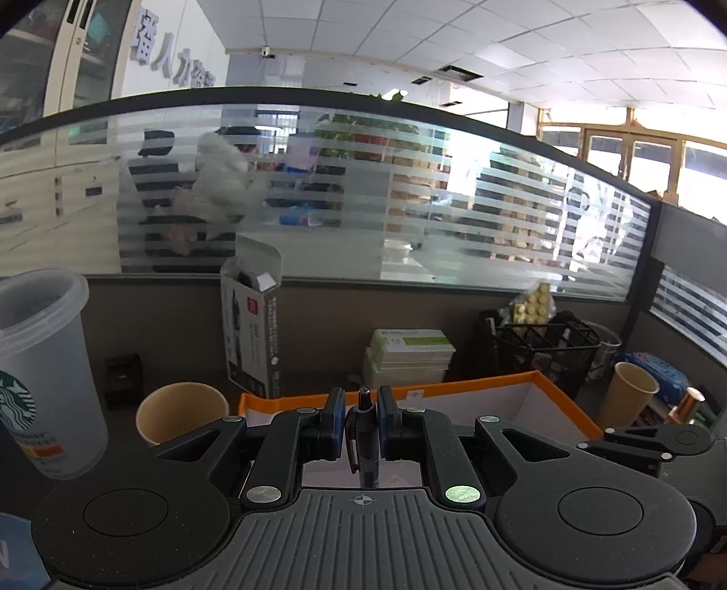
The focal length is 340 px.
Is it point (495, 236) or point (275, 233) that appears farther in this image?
point (495, 236)

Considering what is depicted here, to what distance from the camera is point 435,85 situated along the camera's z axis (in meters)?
4.31

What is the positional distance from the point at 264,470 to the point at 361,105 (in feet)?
1.19

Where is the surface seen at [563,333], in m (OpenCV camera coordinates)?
(0.300, 0.031, 0.451)

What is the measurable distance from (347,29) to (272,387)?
13.292 feet

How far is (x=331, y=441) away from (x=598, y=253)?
0.57 meters

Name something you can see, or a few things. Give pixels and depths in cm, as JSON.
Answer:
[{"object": "black pen", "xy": [365, 435], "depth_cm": 11.6}, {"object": "orange-rimmed box", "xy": [559, 404], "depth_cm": 28.3}, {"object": "tall grey carton", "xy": [252, 336], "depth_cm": 33.9}, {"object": "paper cup", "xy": [181, 418], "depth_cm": 25.2}]

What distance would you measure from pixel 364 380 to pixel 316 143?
0.30 metres

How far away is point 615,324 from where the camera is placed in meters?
0.54

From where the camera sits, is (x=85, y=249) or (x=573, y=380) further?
(x=573, y=380)

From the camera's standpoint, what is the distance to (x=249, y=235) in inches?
14.18

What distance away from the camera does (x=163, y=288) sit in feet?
1.16

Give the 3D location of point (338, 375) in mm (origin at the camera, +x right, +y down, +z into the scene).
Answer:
(-35, 83, 447)

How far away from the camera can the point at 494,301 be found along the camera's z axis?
0.45 metres

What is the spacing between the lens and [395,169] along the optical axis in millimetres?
359

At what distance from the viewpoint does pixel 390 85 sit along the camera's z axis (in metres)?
4.23

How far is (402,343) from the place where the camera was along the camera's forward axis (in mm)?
411

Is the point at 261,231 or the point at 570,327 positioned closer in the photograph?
the point at 261,231
